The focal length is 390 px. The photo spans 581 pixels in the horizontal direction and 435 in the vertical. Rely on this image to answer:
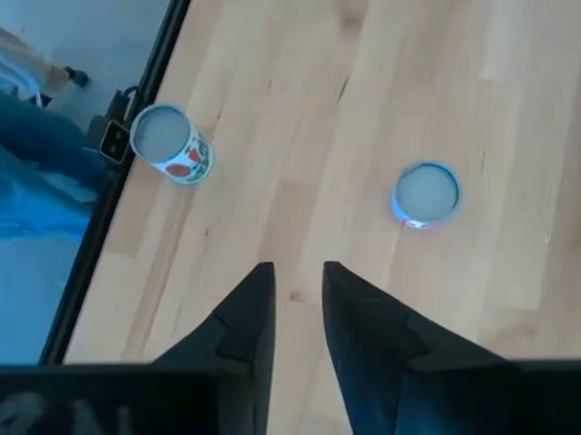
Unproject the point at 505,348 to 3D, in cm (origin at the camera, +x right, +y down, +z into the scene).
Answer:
(20.5, 12.6, 38.8)

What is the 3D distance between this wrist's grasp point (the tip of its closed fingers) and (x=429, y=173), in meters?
0.335

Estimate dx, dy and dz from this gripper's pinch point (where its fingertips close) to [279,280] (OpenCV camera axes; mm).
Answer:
(-16, 52, 320)

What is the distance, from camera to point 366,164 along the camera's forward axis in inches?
17.52

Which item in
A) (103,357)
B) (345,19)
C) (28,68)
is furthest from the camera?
(28,68)

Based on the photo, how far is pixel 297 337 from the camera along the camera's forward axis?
415 millimetres

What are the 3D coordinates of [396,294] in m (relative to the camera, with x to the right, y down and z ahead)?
(0.108, 0.079, 0.411)

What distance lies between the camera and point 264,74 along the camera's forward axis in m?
0.488

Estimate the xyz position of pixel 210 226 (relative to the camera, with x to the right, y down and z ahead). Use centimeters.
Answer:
(-9.5, 1.1, 45.4)

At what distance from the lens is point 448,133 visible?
441 mm

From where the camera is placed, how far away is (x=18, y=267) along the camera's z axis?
1348 mm

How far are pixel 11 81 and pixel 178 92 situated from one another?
0.937m

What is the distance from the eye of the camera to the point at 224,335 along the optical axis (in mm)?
64

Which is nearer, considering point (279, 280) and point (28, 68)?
point (279, 280)

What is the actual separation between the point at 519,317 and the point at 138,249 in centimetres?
41.5

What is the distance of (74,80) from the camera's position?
138.2cm

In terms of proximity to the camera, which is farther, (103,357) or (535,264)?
(103,357)

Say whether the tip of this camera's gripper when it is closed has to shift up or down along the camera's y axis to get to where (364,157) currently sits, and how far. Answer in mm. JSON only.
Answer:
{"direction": "up", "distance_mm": 85}

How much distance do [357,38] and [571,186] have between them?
0.285m

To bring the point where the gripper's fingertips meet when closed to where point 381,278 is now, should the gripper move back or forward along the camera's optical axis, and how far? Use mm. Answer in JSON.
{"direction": "forward", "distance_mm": 307}

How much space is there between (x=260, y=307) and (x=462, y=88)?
1.488 feet

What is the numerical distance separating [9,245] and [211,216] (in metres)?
1.324

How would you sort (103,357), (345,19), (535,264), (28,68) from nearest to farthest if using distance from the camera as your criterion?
(535,264) < (103,357) < (345,19) < (28,68)

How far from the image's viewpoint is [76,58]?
1461mm

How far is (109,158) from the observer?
452 millimetres

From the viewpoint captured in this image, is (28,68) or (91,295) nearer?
(91,295)

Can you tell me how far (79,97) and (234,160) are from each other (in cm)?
126.6
